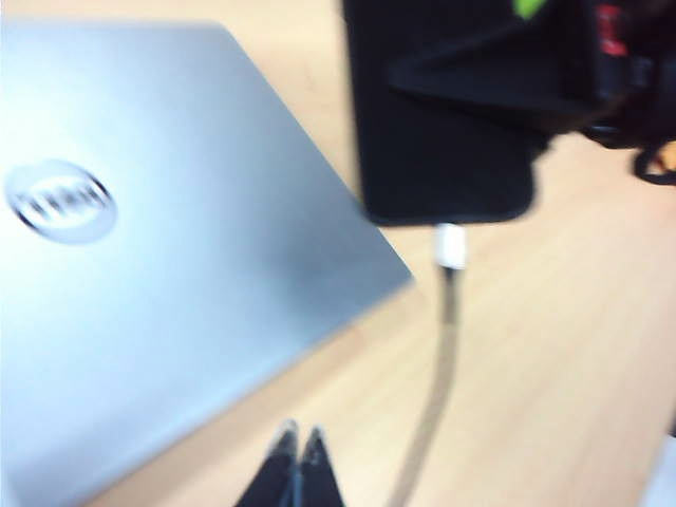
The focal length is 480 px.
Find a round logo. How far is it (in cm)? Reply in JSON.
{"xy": [55, 195], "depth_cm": 21.9}
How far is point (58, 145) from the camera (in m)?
0.233
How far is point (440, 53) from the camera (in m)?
0.206
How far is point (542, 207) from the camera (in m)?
0.472
